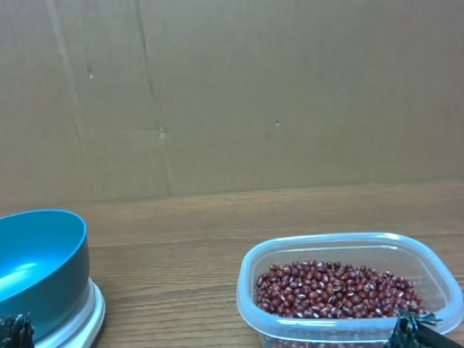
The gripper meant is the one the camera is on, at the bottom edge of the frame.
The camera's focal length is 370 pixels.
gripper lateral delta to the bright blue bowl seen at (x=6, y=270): 22.7 cm to the left
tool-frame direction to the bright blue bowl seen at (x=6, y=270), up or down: down
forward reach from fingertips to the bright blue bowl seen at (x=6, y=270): 25.7 cm
